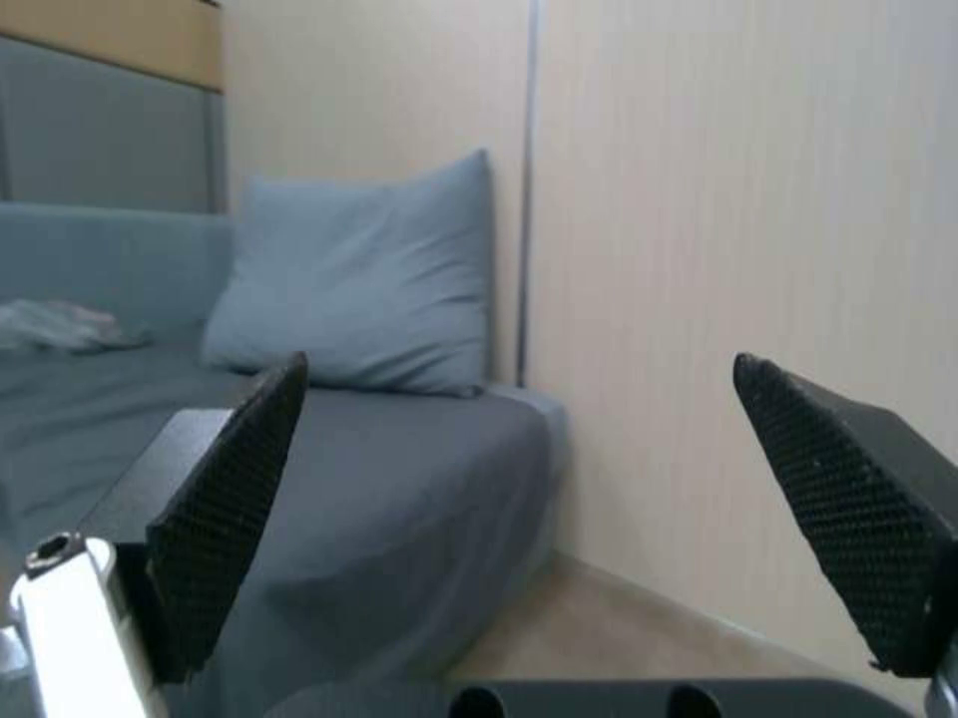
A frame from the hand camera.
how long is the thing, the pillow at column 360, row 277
Roughly 595 mm.
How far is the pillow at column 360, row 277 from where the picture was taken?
Roughly 1038 mm.
